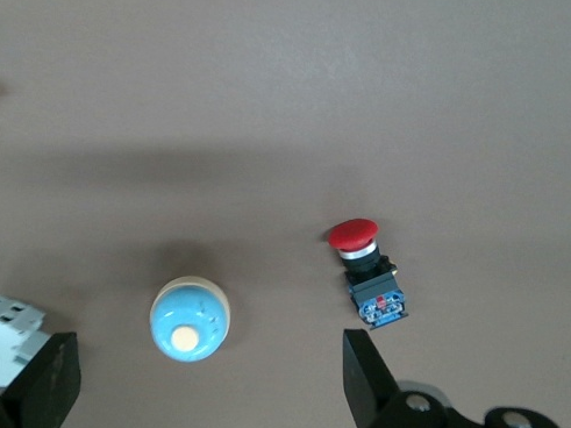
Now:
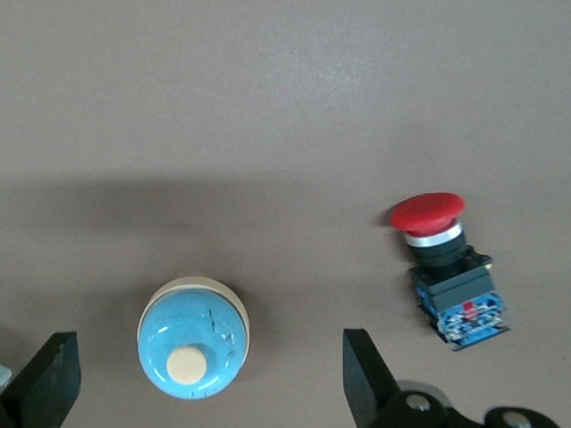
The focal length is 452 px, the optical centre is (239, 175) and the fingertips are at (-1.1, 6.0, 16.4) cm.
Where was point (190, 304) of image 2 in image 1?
[187, 297]
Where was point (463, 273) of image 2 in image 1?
[377, 277]
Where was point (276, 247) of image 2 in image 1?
[249, 255]
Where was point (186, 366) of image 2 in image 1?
[184, 339]
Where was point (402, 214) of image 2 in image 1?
[336, 236]
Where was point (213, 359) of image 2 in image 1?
[203, 335]
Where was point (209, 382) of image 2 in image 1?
[200, 350]
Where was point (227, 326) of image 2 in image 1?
[213, 312]
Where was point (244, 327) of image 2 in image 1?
[225, 312]
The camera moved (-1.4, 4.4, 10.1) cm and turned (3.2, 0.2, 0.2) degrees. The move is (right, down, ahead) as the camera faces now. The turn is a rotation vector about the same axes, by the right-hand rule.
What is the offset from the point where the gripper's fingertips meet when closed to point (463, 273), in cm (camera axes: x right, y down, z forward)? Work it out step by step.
In image 1: (377, 277)
Lens distortion: small
Without the rotation = (377, 277) rotated by (-3.2, -0.2, -0.2) degrees = (378, 303)
Shift in x = 378 − 463 = -85 px
Pixels from centre = 378 − 239 = 139 px
Depth = (focal length × move right − pixels from centre × move ahead) / shift = (452 × (-1.4) − 139 × 10.1) / (-85) = (-632.8 − 1403.9) / (-85) = -2036.7 / (-85) = 24.0 cm
Right of the camera ≈ 12.1 cm
Down from the camera ≈ 5.3 cm
From the fingertips = (right, down, depth) − fingertips = (12.1, 5.3, 24.0) − (-1.1, 6.0, 16.4) = (13.2, -0.7, 7.6) cm
Is that point where the fingertips would close? no
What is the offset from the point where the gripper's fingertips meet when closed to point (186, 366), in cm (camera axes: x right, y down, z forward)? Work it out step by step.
In image 1: (184, 339)
Lens distortion: small
Without the rotation = (184, 339) rotated by (-3.2, -0.2, -0.2) degrees = (182, 368)
Shift in x = 182 − 186 = -4 px, too small to triangulate
Depth by eye ≈ 22.6 cm
Right of the camera ≈ -2.7 cm
Down from the camera ≈ 9.7 cm
From the fingertips = (right, down, depth) − fingertips = (-2.7, 9.7, 22.6) − (-1.1, 6.0, 16.4) = (-1.6, 3.7, 6.2) cm
Is that point where the fingertips would close? no
